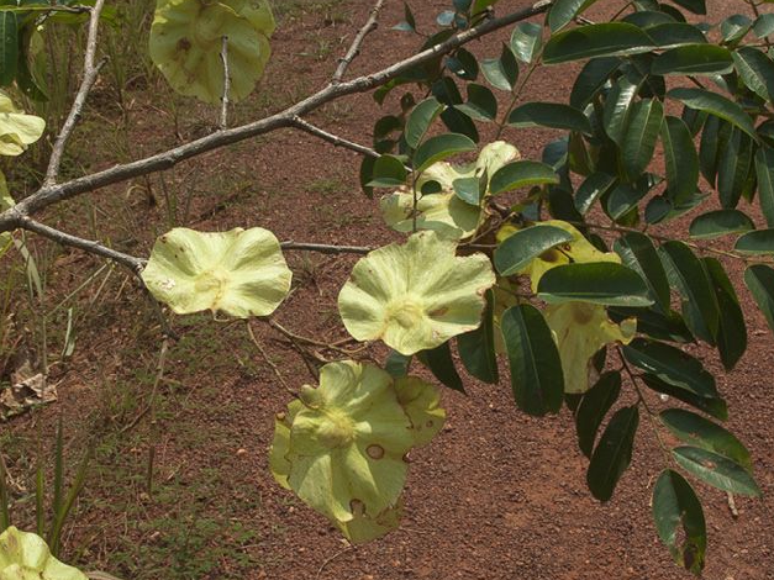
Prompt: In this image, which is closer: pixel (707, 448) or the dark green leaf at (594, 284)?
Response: It looks like the dark green leaf at (594, 284) is nearer.

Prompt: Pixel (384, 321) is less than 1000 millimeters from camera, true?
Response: yes

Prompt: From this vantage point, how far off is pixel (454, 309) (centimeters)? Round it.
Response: It's 51 centimeters away.

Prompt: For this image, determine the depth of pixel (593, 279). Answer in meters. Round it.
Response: Estimated at 0.53 meters.

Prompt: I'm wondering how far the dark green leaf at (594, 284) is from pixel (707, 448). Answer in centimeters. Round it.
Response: The distance is about 14 centimeters.

